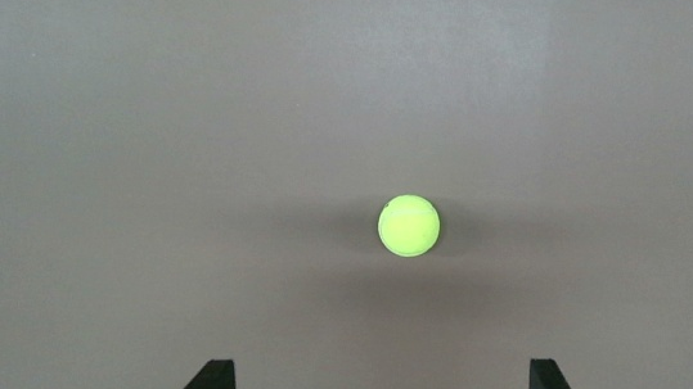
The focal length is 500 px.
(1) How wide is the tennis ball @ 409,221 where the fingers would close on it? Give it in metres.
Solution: About 0.056 m
